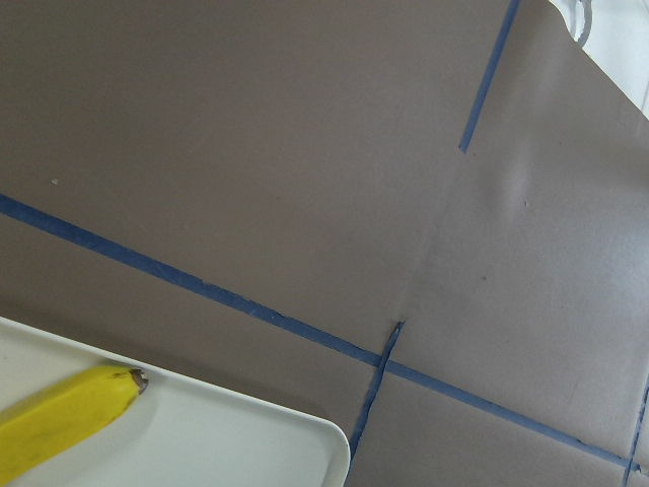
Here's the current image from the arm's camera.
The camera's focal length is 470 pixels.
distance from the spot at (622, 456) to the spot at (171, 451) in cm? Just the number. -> 53.2
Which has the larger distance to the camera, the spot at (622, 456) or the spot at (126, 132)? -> spot at (622, 456)
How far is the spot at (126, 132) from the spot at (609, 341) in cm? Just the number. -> 55.1
